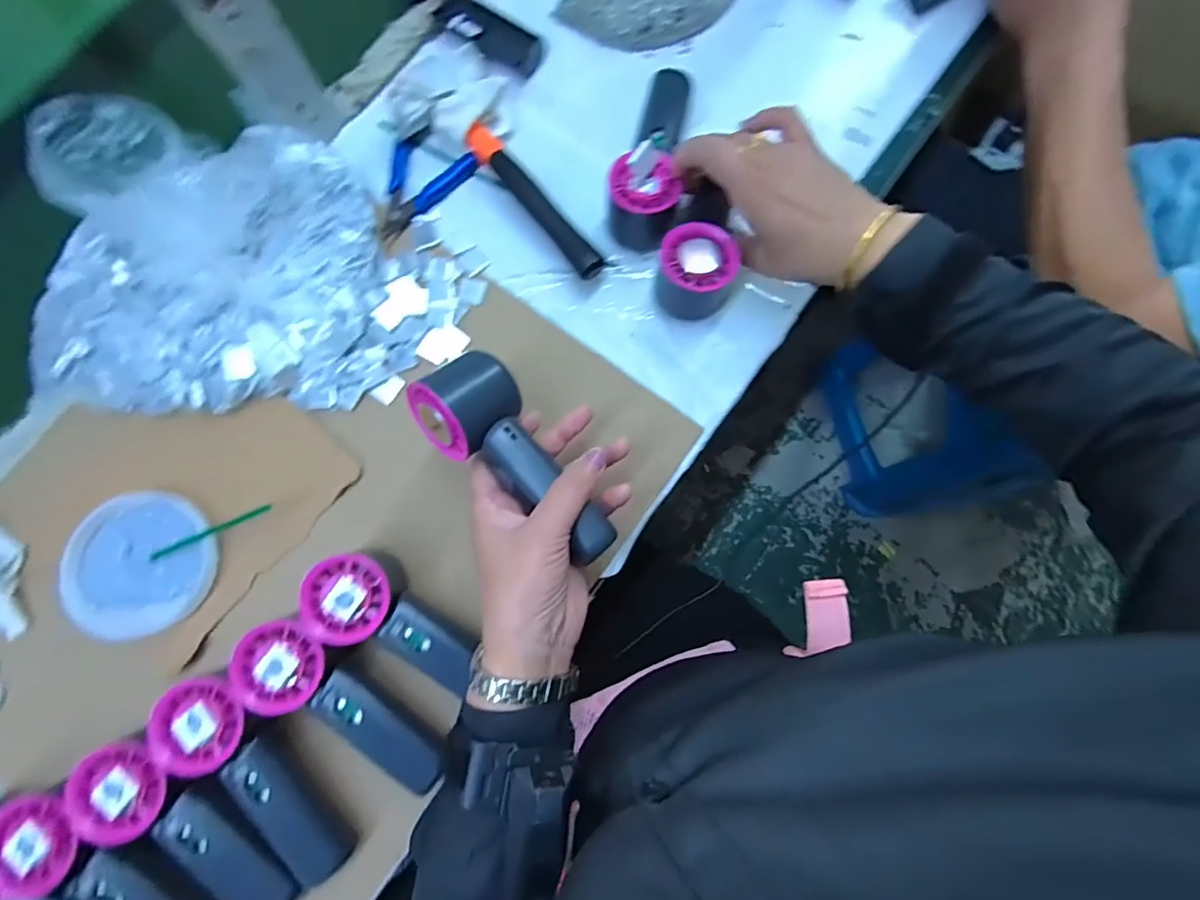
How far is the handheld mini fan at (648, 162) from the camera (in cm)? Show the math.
Edge pixels: (658, 70), (642, 252)
Actual size ≈ 14.9 cm
Size in the image = sqrt((658 - 642)^2 + (252 - 70)^2) = 183 px
Focal length ≈ 540 px
Distance from the camera = focal length * actual size / size in the image = 540 * 14.9 / 183 = 44.0 cm
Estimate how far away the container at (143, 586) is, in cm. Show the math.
Edge pixels: (59, 564), (219, 564)
Actual size ≈ 11.7 cm
Size in the image = 219 - 59 = 160 px
Distance from the camera = focal length * actual size / size in the image = 540 * 11.7 / 160 = 39.5 cm
